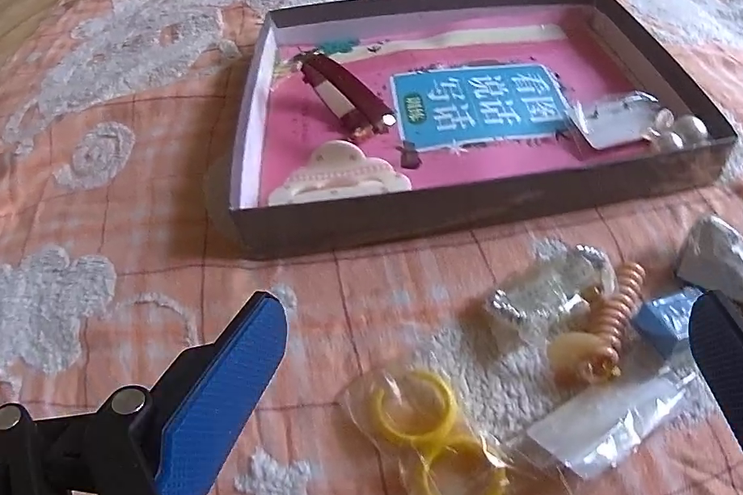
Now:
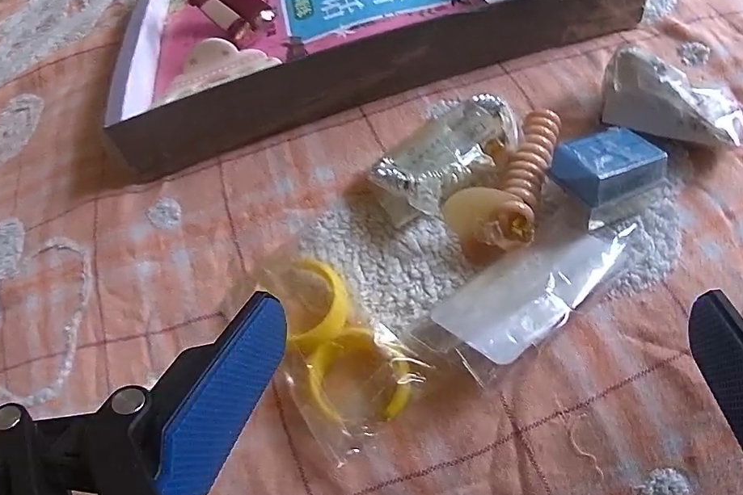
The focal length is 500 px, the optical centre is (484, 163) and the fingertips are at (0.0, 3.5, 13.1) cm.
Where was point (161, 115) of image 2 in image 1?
[290, 212]
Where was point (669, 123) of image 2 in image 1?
[732, 287]
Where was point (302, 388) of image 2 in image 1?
[414, 479]
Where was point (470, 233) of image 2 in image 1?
[566, 368]
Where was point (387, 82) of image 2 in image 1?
[499, 215]
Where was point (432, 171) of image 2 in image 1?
[540, 311]
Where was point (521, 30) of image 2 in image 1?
[621, 184]
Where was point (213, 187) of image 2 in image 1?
[330, 283]
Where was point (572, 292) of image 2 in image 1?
[642, 426]
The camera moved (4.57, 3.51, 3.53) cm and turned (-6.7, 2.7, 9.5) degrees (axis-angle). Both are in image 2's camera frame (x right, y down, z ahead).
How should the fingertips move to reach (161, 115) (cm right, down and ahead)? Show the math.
In image 1: (290, 212)
Lens distortion: too large to triangulate
Depth by eye ≈ 19.4 cm
Right of the camera ≈ -14.8 cm
Down from the camera ≈ -2.2 cm
From the fingertips = (right, down, depth) − fingertips = (-14.8, -2.2, 19.4) − (0.0, 3.5, 13.1) = (-14.8, -5.7, 6.3) cm
Is that point where the fingertips would close? no
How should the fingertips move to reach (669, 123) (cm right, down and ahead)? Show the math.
In image 1: (732, 287)
Lens distortion: too large to triangulate
Depth by eye ≈ 22.3 cm
Right of the camera ≈ 8.7 cm
Down from the camera ≈ -1.8 cm
From the fingertips = (right, down, depth) − fingertips = (8.7, -1.8, 22.3) − (0.0, 3.5, 13.1) = (8.7, -5.3, 9.2) cm
Is that point where the fingertips would close? no
